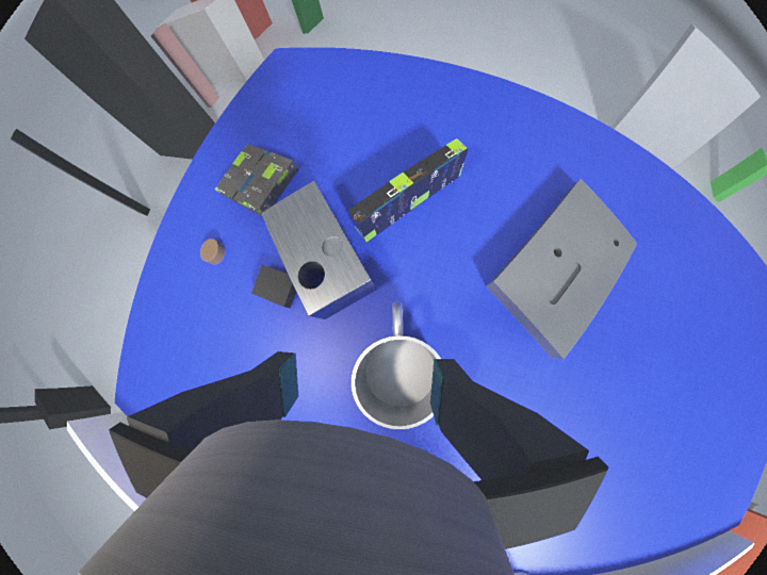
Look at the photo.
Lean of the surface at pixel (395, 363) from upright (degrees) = 90
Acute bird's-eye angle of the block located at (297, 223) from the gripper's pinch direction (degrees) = 58
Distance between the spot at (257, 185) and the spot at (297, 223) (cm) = 12
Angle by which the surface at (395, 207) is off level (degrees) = 90
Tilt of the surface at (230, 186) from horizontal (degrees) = 0
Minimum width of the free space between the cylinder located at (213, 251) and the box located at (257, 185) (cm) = 6
